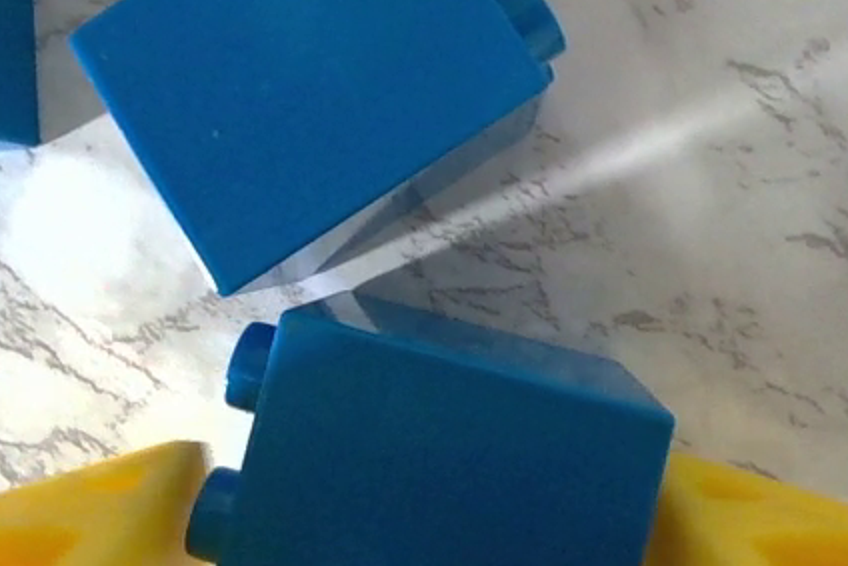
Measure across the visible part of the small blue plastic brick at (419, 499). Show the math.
True span ≈ 3.8 cm
Opposite edges: (246, 455), (641, 556)
Apparent span = sqrt((641 - 246)^2 + (556 - 455)^2) = 408 px
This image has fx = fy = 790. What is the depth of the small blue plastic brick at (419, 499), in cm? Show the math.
Distance = focal length * true span / apparent span = 790 * 3.8 / 408 = 7.4 cm
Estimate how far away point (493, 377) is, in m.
0.073
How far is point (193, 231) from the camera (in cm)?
7.7
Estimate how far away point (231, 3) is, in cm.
7.8
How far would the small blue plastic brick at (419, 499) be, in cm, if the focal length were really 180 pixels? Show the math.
Distance = focal length * true span / apparent span = 180 * 3.8 / 408 = 1.7 cm
